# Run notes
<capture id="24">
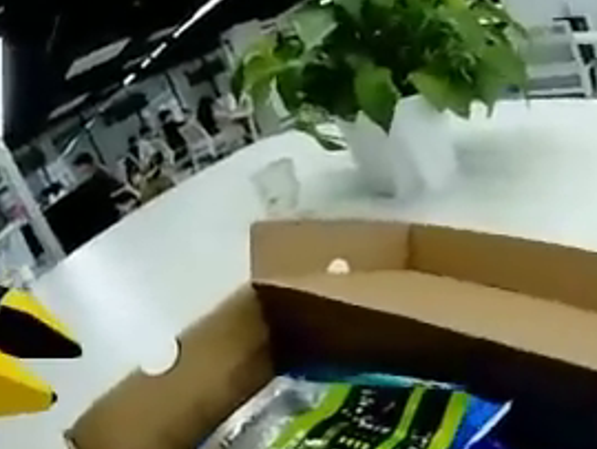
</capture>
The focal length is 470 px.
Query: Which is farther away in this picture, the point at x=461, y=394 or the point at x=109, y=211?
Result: the point at x=109, y=211
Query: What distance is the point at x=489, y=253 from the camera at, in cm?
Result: 32.2 centimeters
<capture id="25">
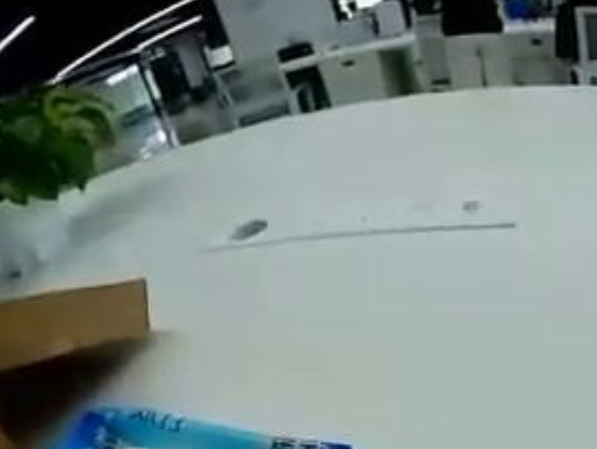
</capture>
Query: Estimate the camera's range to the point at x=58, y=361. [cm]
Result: 36.2 centimeters
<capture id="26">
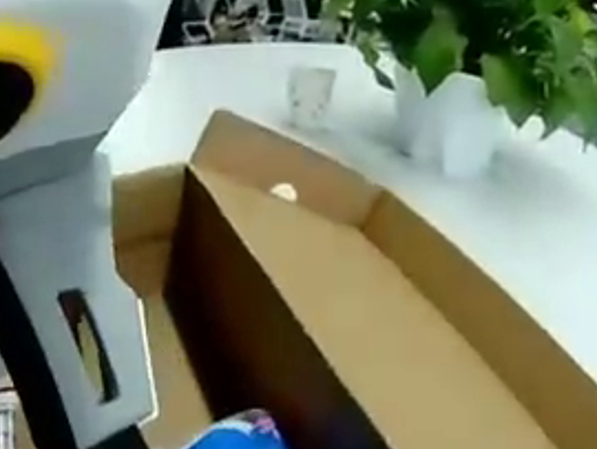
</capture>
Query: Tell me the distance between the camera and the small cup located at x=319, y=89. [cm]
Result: 64.5 centimeters
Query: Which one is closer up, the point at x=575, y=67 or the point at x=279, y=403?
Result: the point at x=279, y=403
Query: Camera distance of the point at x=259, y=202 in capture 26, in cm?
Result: 27.9 centimeters
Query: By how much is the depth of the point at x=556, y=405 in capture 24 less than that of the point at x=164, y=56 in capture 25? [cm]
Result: 550.4 centimeters
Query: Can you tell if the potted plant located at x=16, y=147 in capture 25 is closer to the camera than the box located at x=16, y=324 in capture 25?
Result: nope
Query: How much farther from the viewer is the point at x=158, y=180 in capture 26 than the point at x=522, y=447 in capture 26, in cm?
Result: 9.9 centimeters
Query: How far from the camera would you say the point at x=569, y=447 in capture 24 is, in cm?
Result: 13.6 centimeters
